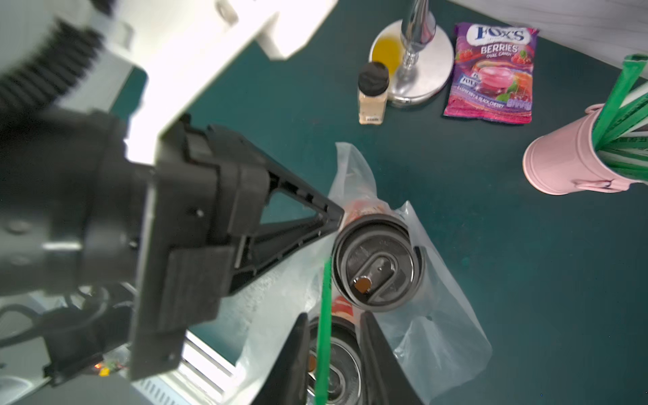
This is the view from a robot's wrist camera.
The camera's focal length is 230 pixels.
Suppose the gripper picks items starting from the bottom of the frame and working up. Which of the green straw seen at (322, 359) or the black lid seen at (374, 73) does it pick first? the green straw
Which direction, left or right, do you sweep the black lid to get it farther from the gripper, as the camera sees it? right
